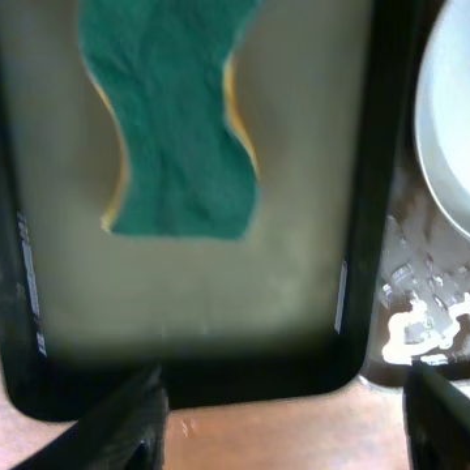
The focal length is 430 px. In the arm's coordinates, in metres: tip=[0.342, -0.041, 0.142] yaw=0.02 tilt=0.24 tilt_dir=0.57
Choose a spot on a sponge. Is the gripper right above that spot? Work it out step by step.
Sponge: pixel (154, 43)
Going straight down, the gripper lands at: (235, 225)
Gap right in the image ≈ -0.030 m
Gap up in the image ≈ 0.081 m
Image right, in the arm's axes = (cos(yaw), sin(yaw)) = (cos(0.02), sin(0.02)) = (1.000, 0.020)
Image up, in the arm's axes = (-sin(yaw), cos(yaw)) = (-0.020, 1.000)
Move = gap right · image right + gap up · image up = -0.030 · (1.000, 0.020) + 0.081 · (-0.020, 1.000) = (-0.032, 0.080) m
Goal = tip + move = (0.342, -0.041) + (-0.032, 0.080) = (0.310, 0.039) m
Length of the move = √((-0.032)² + 0.080²) = 0.086 m
Lined up (within 0.02 m)? 0.086 ≥ 0.02, so no
